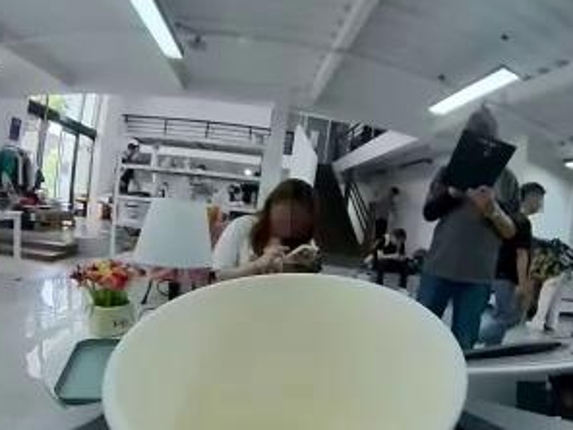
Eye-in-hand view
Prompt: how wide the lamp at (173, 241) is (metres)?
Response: about 0.170m

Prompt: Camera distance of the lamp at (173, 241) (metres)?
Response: about 0.678m

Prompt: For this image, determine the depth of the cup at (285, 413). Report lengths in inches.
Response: about 3.8in

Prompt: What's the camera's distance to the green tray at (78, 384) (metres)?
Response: about 0.459m

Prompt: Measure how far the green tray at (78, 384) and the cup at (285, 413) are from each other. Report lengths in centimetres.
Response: about 55.9cm

